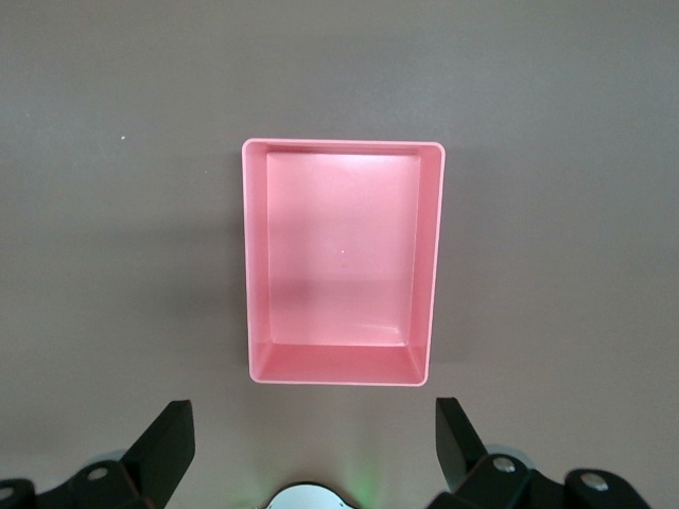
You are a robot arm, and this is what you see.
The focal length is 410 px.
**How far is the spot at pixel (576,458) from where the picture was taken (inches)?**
27.4

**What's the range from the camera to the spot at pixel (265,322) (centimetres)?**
61.9

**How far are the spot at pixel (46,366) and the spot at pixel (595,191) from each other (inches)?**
35.3

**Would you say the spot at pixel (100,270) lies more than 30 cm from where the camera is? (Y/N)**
Y

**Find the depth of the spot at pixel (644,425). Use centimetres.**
67.9

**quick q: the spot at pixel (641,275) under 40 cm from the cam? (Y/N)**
N

